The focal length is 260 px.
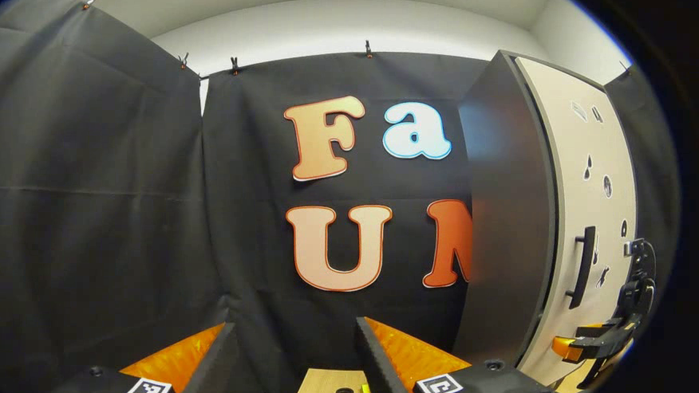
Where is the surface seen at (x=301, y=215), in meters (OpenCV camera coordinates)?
(-0.160, 0.073, 0.837)

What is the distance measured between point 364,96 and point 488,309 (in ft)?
2.82

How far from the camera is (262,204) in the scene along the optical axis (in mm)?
866

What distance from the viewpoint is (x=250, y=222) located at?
85.7 centimetres

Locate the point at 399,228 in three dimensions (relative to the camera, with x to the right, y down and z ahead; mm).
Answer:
(161, 112, 798)

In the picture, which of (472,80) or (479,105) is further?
(472,80)

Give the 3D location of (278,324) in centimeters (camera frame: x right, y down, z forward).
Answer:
(-24.6, 55.9, 83.3)

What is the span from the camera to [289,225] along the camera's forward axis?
2.782 feet

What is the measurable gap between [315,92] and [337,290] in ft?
2.68

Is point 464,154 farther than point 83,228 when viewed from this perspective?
Yes

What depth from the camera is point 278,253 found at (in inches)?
33.35

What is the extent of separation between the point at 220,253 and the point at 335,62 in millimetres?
954

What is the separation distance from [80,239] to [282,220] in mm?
637

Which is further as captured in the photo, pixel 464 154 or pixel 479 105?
pixel 464 154

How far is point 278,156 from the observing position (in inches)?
34.02

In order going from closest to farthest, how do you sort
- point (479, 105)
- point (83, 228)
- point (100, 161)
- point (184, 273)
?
point (83, 228) < point (100, 161) < point (479, 105) < point (184, 273)

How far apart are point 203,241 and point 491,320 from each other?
892 millimetres

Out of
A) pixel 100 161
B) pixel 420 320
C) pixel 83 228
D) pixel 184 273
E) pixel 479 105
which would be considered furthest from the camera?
pixel 420 320

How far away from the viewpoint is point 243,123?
0.90 meters

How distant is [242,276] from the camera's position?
807 mm

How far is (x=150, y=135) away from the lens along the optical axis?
544 millimetres

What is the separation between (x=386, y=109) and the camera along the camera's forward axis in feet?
2.85

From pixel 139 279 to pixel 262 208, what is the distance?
0.51 meters
